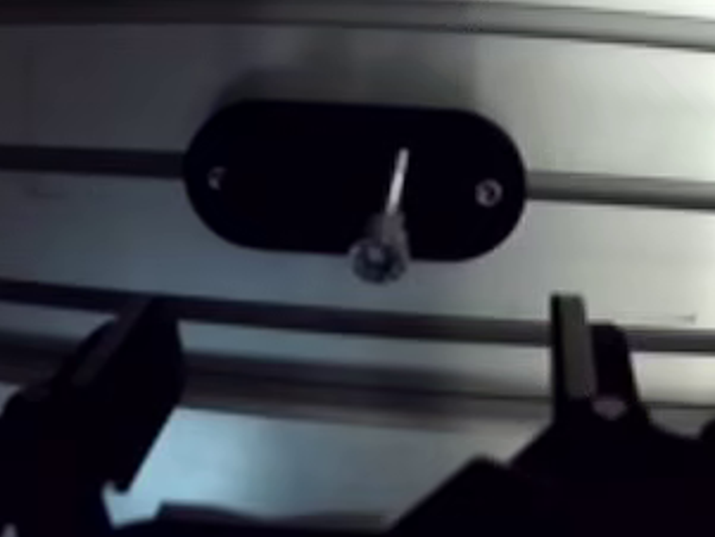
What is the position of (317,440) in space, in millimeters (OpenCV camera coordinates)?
(-14, 57, 302)

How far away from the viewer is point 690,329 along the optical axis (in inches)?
11.05

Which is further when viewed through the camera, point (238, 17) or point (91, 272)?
point (91, 272)

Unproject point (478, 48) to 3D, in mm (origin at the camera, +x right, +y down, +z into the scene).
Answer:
(35, -64, 259)

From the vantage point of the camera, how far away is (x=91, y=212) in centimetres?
30.0

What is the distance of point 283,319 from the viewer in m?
0.306

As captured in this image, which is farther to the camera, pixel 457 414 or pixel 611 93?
pixel 457 414

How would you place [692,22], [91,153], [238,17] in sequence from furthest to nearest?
[91,153]
[238,17]
[692,22]

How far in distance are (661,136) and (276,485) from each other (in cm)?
17.5

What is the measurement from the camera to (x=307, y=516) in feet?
1.037

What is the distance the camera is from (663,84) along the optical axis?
0.253 meters

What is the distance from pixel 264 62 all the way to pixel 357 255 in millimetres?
77

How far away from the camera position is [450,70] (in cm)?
26.3

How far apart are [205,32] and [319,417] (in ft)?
0.422

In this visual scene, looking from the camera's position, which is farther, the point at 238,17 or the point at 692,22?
the point at 238,17

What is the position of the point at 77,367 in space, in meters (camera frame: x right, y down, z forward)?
(-0.048, 0.017, 0.150)

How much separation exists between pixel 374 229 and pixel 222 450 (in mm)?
120

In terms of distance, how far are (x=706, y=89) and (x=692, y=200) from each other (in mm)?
37

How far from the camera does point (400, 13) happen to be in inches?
10.31

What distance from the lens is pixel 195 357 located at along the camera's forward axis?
0.315 meters

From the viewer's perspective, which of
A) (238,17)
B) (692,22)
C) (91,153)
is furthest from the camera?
(91,153)

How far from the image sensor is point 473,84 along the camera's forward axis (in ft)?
0.864

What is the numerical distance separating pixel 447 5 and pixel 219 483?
18.0 cm
